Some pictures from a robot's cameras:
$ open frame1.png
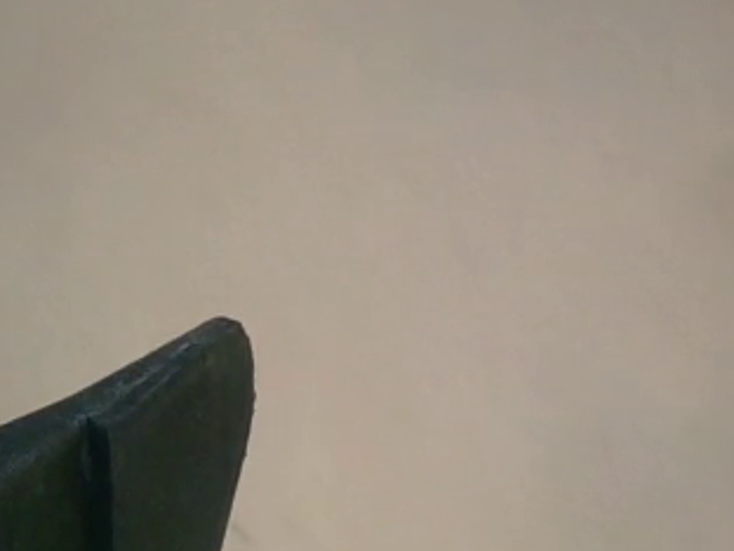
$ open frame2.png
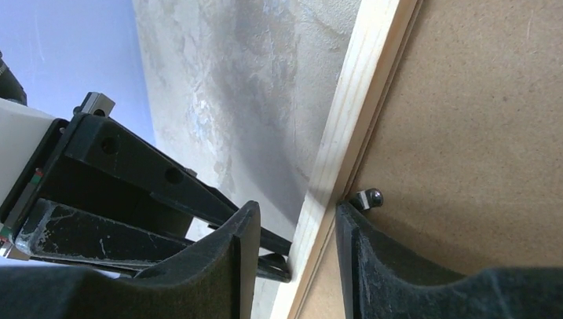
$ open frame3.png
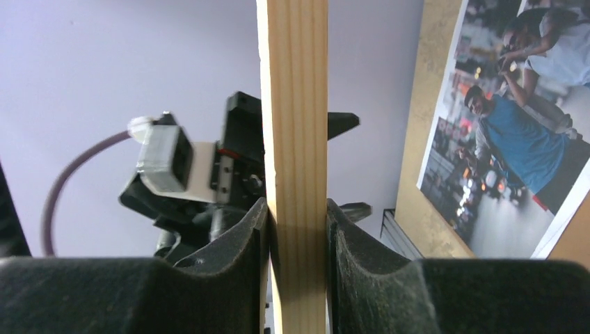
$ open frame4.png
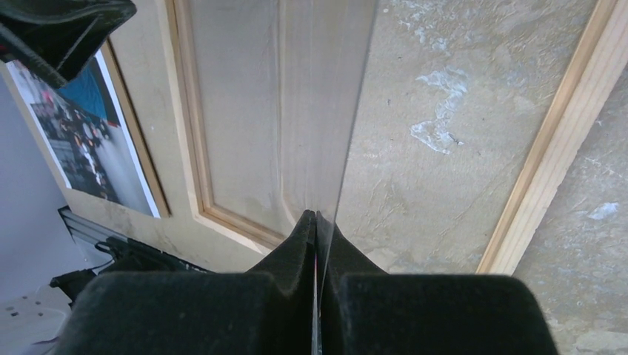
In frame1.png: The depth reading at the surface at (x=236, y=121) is 30.2 centimetres.
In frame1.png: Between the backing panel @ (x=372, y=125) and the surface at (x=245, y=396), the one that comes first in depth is the surface at (x=245, y=396).
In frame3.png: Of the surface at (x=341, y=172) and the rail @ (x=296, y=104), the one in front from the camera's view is the rail @ (x=296, y=104).
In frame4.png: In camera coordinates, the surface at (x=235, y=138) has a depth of 33.5 centimetres.
